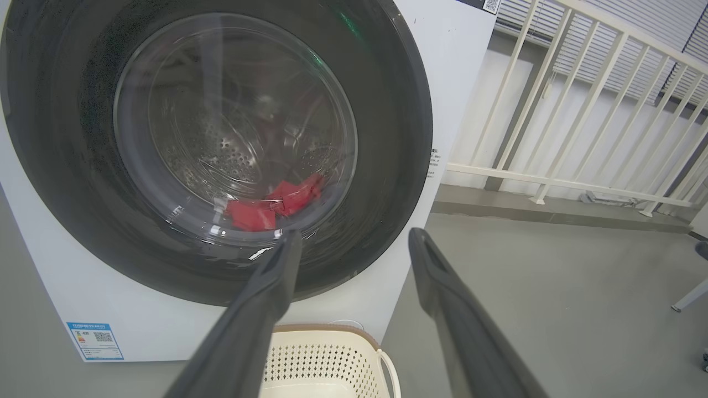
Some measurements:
* **the spot at [557, 159] distance from viewpoint:** 154.4 cm
* **Distance (the spot at [425, 108], the spot at [412, 221]):** 20.3 cm
* **front-most of the spot at [425, 108], the spot at [514, 256]:** the spot at [425, 108]
* **the spot at [412, 221] depth estimate:** 46.3 cm
